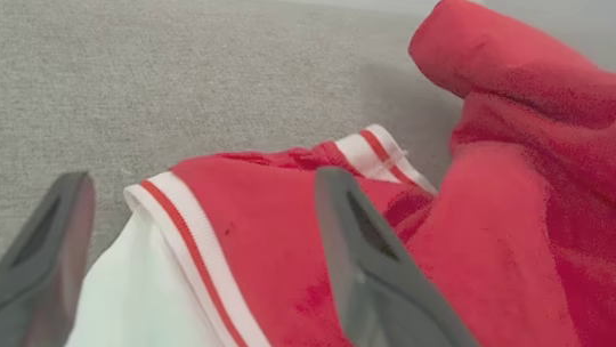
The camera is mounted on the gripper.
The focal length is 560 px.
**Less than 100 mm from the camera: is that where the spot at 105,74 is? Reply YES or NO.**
NO

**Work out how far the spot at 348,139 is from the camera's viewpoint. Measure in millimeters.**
Close to 256 mm.

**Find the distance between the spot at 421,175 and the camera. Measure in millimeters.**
The spot at 421,175 sits about 260 mm away.

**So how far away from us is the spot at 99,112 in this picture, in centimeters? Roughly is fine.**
The depth is 22 cm.

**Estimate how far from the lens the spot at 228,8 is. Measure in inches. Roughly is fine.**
13 in from the camera.

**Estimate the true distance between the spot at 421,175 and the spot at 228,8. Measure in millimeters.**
155 mm

